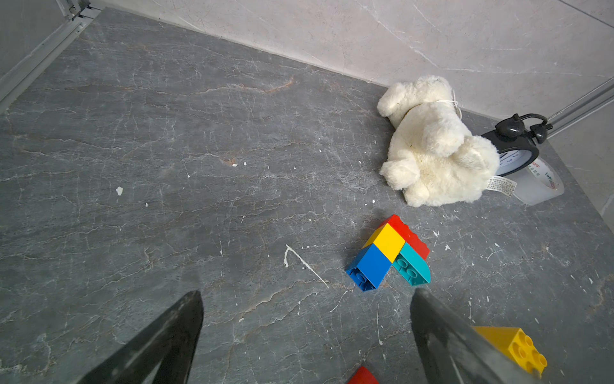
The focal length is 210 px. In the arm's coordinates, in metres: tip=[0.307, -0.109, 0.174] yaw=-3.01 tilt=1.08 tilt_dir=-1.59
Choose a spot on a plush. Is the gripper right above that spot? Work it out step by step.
Plush: at (432, 142)
Going straight down, the gripper lands at: (264, 322)
Gap right in the image ≈ 0.183 m
Gap up in the image ≈ 0.183 m
Image right, in the arm's axes = (cos(yaw), sin(yaw)) = (cos(-3.01), sin(-3.01)) = (-0.991, -0.131)
Image up, in the arm's axes = (-sin(yaw), cos(yaw)) = (0.131, -0.991)
Move = gap right × image right + gap up × image up = 0.183 × (-0.991, -0.131) + 0.183 × (0.131, -0.991) = (-0.157, -0.205) m
New position = tip + move = (0.307, -0.109) + (-0.157, -0.205) = (0.150, -0.314) m
Length of the move = √((-0.157)² + (-0.205)²) = 0.258 m
Lined up (within 0.02 m)? 0.258 ≥ 0.02, so no
